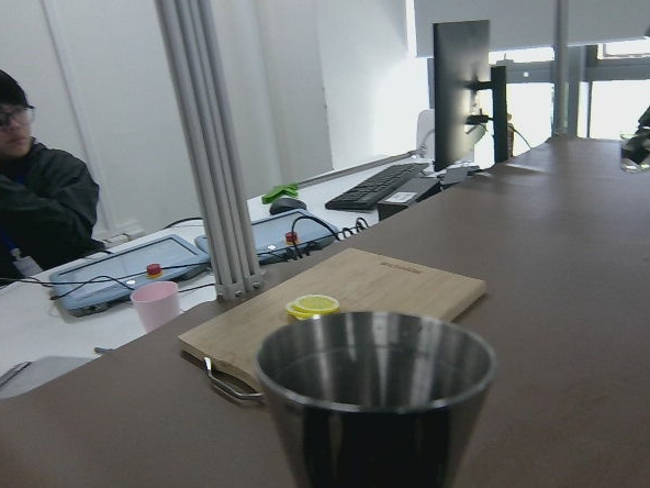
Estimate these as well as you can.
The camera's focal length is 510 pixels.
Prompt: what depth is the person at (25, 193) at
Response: around 1.348 m

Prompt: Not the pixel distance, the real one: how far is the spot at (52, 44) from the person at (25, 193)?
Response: around 1.299 m

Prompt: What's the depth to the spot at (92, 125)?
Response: around 2.480 m

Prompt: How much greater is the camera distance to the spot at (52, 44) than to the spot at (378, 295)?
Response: around 1.624 m

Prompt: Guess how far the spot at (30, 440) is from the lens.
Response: around 0.496 m

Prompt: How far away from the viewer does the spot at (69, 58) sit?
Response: around 2.353 m

